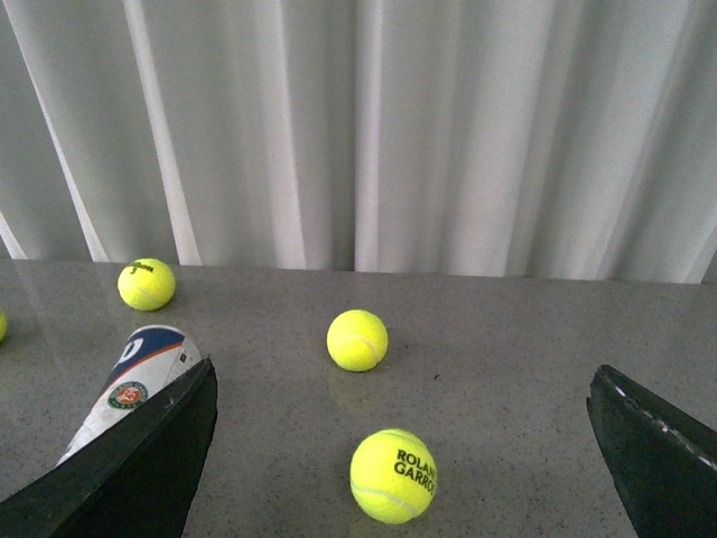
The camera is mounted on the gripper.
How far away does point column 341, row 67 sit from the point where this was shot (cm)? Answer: 57.4 centimetres
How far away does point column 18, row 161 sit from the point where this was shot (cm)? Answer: 65.3 centimetres
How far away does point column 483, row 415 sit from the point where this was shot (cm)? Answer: 45.4 centimetres
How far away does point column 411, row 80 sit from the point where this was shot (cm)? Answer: 56.0 centimetres
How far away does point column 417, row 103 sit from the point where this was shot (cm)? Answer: 57.9 centimetres
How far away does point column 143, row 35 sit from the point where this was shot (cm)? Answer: 52.3 centimetres
